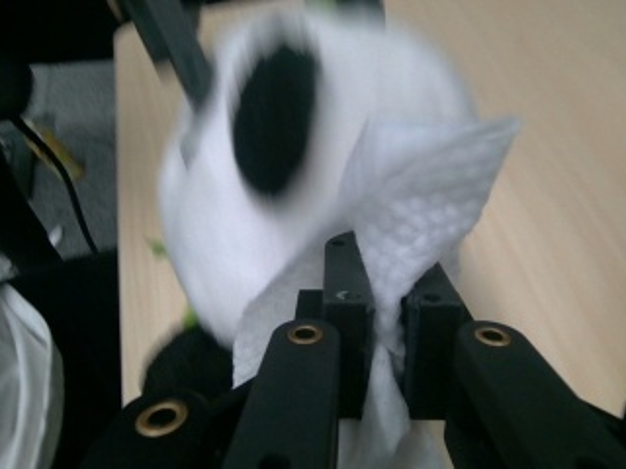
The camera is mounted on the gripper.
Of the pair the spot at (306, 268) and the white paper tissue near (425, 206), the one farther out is the spot at (306, 268).
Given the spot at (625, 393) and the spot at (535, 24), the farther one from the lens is the spot at (535, 24).
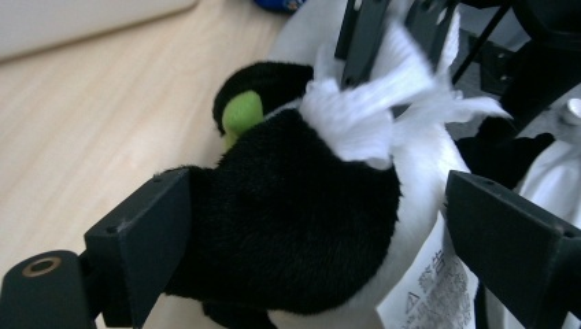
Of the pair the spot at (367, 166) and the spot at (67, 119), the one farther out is the spot at (67, 119).
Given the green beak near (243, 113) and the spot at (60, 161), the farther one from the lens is the spot at (60, 161).
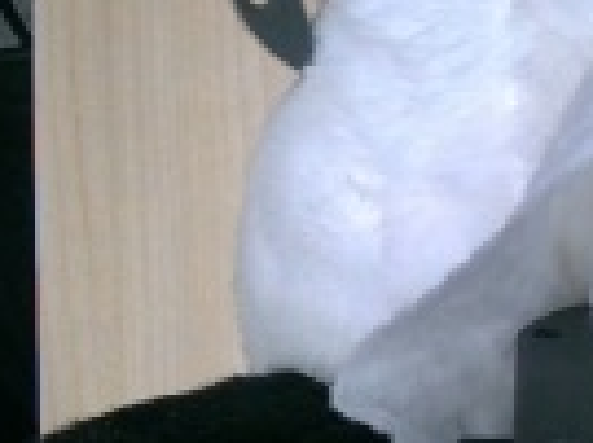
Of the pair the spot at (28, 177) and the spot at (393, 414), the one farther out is the spot at (28, 177).
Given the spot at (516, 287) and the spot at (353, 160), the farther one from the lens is the spot at (353, 160).
